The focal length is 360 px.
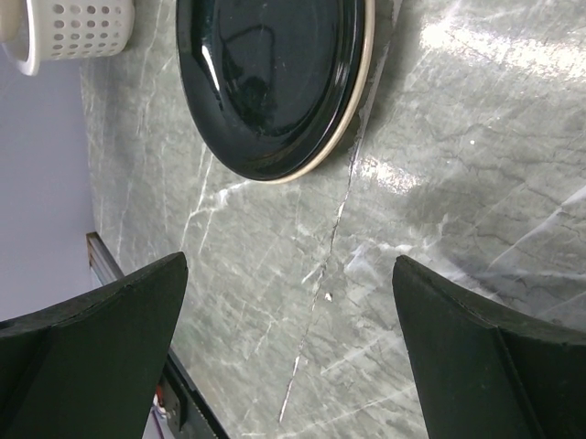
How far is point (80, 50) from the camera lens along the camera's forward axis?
322 millimetres

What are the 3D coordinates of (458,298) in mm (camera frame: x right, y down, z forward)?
(41, 21, 94)

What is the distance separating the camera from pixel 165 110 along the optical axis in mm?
331

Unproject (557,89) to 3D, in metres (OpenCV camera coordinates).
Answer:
(0.084, -0.042, 0.116)

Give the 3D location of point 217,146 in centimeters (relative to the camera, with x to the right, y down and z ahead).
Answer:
(-5.3, -4.5, 23.0)

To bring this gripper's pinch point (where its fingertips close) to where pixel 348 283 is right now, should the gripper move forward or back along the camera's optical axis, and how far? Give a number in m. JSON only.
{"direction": "forward", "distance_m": 0.055}

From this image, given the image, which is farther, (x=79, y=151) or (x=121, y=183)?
(x=79, y=151)

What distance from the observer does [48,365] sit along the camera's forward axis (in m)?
0.07

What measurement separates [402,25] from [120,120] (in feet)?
1.24

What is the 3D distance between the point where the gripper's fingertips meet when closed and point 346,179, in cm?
6.3

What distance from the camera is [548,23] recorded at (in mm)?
115

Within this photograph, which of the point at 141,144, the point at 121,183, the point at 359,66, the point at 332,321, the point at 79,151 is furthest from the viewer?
the point at 79,151

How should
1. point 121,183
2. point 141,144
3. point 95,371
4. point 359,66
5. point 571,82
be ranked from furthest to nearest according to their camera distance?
point 121,183
point 141,144
point 359,66
point 571,82
point 95,371

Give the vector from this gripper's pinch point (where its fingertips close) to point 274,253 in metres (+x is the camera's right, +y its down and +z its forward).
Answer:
(-0.013, 0.007, 0.101)

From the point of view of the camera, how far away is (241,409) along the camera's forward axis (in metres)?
0.34

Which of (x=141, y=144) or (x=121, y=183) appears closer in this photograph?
(x=141, y=144)

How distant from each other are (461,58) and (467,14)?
0.01 metres

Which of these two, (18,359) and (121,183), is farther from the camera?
(121,183)

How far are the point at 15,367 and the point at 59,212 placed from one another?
2.174 ft

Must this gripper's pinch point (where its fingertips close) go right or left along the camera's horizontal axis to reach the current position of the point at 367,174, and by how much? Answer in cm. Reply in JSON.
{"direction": "right", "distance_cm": 3.9}

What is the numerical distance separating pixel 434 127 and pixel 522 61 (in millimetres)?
38

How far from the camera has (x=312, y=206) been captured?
0.21m

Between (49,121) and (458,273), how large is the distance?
23.91 inches

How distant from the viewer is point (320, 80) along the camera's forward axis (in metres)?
0.17

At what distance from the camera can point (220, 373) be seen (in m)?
0.36

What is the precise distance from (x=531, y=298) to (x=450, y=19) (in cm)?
11.0

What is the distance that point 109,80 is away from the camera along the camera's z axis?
42.6cm
